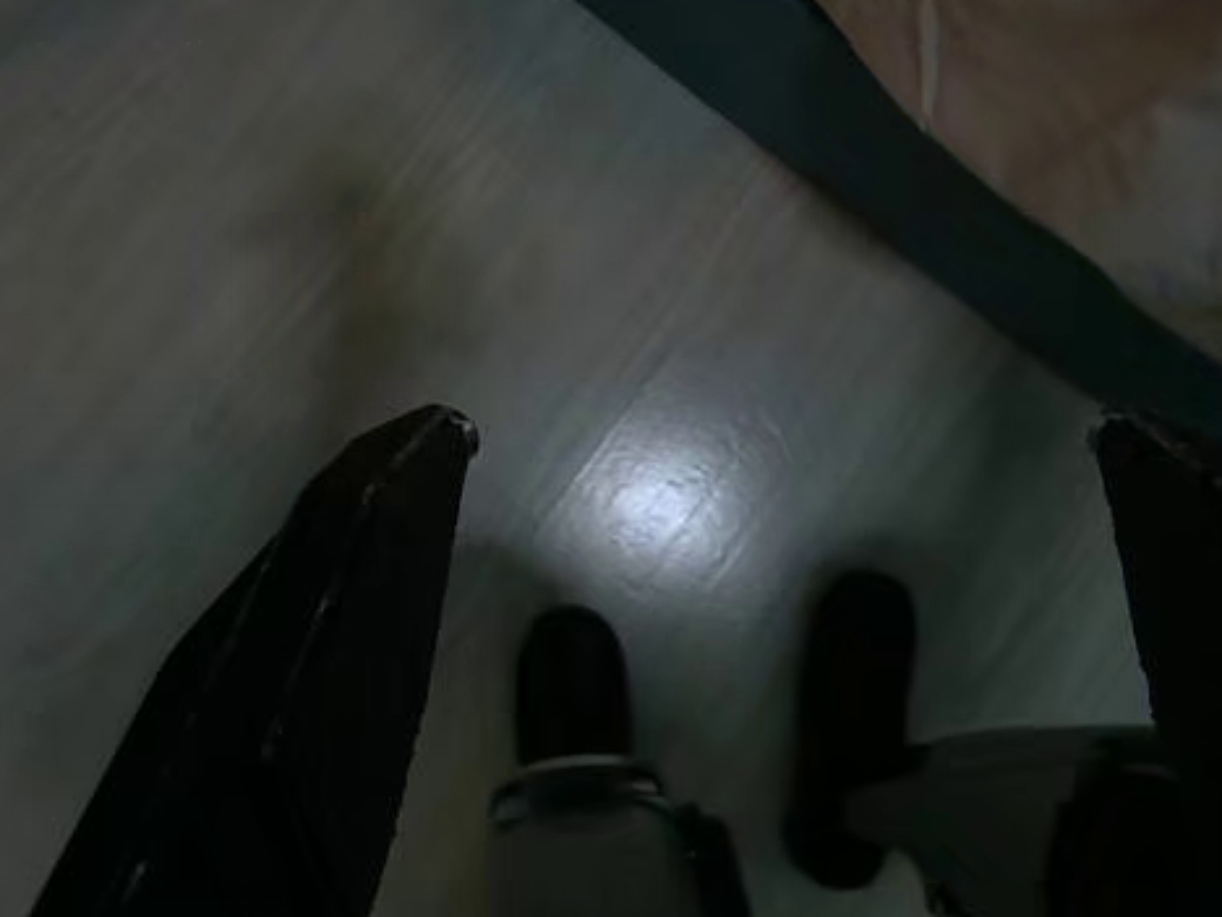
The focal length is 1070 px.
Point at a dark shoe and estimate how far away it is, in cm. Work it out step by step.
Pixel: (860, 651)
Edges: (835, 886), (869, 572)
Apparent span = √((869 - 835)² + (886 - 572)²) = 316 px
Real span ≈ 18.1 cm
Distance from the camera = focal length · real span / apparent span = 1070 · 18.1 / 316 = 61.3 cm
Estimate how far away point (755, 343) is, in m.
0.67
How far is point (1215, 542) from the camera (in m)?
0.09
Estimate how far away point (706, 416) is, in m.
0.66
